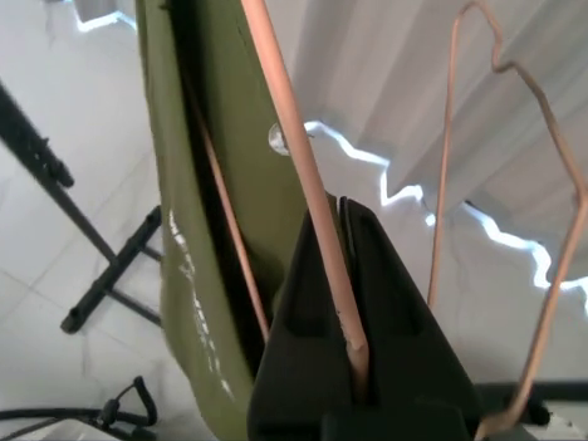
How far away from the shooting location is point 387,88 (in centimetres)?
109.6

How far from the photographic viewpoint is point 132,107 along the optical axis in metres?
1.313

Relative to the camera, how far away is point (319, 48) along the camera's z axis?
3.582 feet

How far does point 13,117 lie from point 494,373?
128.7 centimetres

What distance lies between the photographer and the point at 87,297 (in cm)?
105.4

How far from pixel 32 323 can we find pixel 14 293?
9.6cm

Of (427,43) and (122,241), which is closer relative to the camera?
(427,43)

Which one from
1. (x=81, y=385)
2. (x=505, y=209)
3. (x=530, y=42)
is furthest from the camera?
(x=505, y=209)

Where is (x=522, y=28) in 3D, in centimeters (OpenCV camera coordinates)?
(44.6, -37.6, 76.9)

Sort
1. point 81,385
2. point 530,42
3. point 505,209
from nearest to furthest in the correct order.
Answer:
point 530,42, point 81,385, point 505,209

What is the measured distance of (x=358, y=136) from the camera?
131.5 centimetres

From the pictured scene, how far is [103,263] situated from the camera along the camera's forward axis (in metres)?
1.115

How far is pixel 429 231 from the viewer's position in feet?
4.298

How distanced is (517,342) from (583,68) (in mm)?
815

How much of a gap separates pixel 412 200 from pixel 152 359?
3.012 feet

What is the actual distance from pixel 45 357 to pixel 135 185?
51.4 centimetres

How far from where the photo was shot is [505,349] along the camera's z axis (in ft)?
3.921

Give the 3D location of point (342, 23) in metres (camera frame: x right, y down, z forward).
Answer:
(0.123, -0.500, 1.015)

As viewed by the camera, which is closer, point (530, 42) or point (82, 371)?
point (530, 42)

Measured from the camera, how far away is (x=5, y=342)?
1.020 m

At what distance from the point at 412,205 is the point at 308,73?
21.22 inches

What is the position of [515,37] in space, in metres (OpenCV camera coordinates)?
(0.445, -0.368, 0.790)

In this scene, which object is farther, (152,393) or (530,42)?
(152,393)
